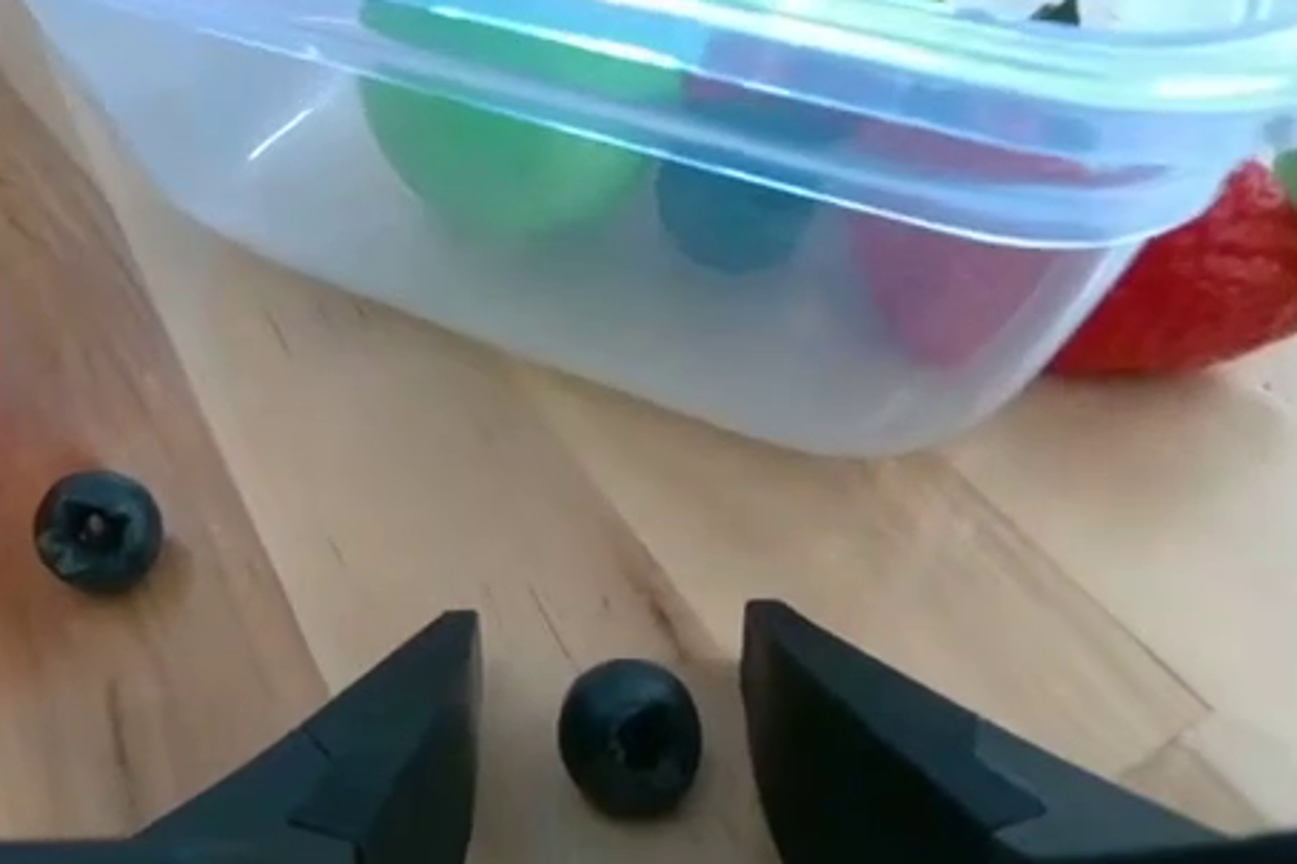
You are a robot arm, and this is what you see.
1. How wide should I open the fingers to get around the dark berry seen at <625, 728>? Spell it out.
fifteen millimetres
